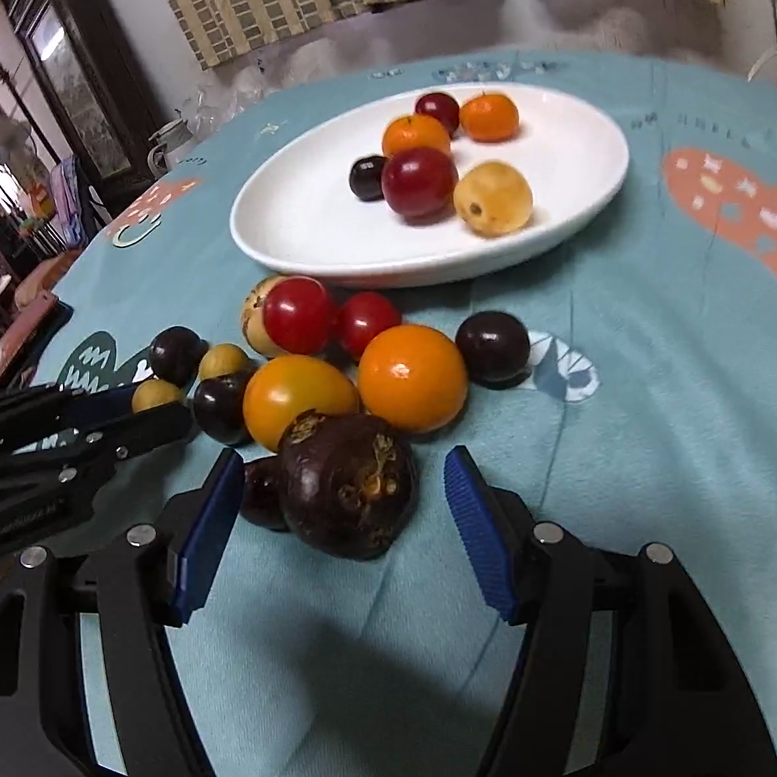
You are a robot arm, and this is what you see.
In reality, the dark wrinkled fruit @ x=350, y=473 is 41 millimeters wide.
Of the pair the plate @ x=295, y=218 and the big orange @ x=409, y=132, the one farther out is the plate.
